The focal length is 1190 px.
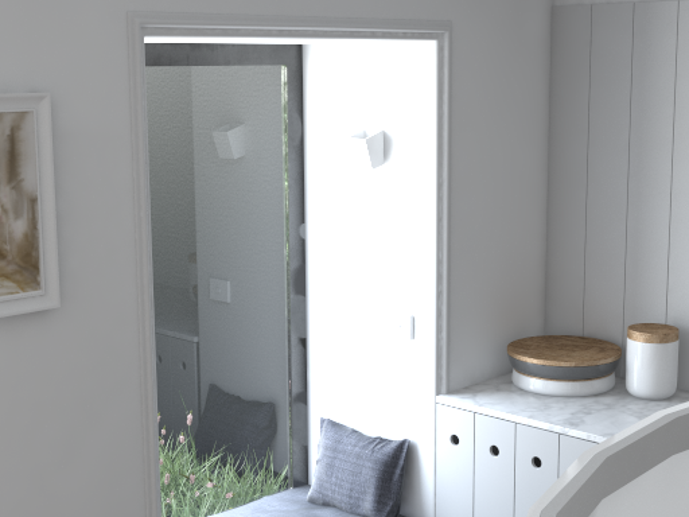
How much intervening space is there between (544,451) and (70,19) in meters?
1.77

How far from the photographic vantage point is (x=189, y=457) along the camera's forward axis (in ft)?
12.3

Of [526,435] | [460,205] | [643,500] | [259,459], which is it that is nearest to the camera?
[643,500]

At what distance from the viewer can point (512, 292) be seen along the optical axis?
3.88 meters

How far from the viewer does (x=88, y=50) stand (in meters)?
2.66

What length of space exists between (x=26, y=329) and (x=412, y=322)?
55.5 inches

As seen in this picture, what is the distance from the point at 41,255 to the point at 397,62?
4.69ft

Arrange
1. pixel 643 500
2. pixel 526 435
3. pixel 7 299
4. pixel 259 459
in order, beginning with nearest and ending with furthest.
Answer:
1. pixel 643 500
2. pixel 7 299
3. pixel 526 435
4. pixel 259 459

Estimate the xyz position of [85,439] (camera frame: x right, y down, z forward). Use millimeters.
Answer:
(-598, 419, 2762)

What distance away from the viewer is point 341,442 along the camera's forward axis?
3878mm

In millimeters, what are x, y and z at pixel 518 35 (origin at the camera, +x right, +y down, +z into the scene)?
(549, -704, 3756)

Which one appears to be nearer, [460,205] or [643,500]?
[643,500]

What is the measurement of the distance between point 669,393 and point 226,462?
1422 millimetres

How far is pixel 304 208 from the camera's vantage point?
3986 millimetres

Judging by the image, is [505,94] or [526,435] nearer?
[526,435]

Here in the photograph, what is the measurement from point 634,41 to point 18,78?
6.45 ft

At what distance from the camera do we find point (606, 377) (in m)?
3.67

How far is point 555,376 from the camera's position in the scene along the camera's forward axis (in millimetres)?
3612

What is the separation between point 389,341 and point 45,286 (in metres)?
1.43

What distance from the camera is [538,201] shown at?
393 centimetres

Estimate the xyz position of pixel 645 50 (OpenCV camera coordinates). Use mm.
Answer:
(923, -639, 3642)

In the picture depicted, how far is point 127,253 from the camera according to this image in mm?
2790

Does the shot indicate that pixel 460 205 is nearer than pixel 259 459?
Yes
